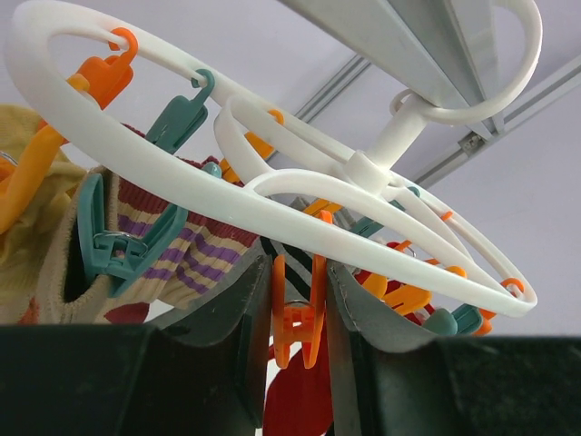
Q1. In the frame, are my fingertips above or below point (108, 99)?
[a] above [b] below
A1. [b]

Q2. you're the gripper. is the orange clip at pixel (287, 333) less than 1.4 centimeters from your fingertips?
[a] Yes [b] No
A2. [b]

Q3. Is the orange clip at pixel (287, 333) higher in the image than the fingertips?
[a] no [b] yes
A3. [a]

